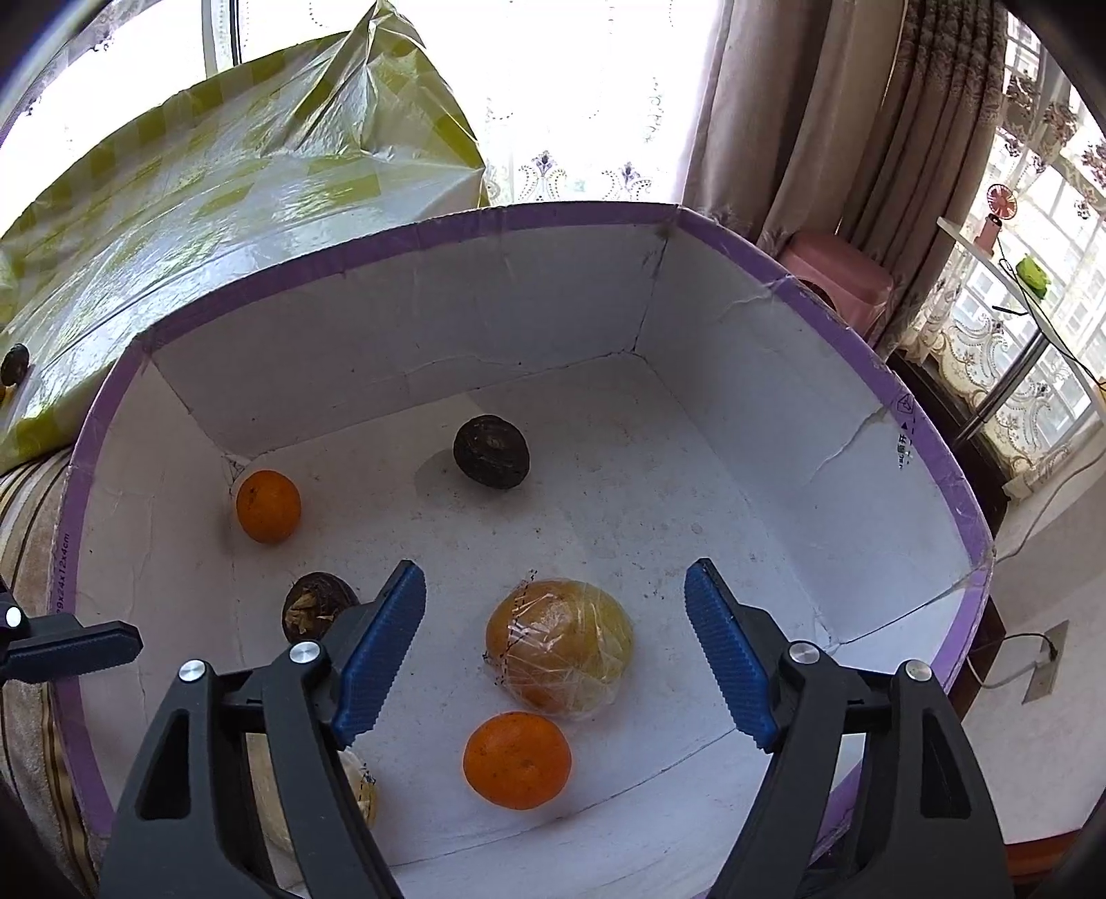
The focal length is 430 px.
If y counts upward from the bottom of the image, does min(y of the dark shrivelled fruit at (489, 447), y of the orange at (516, 756)) equal the y of the dark shrivelled fruit at (489, 447)?
No
If the lens is focused on the orange at (516, 756), should I tell the photographer to turn the focus farther or nearer to sharpen the dark shrivelled fruit at (489, 447)?
Farther
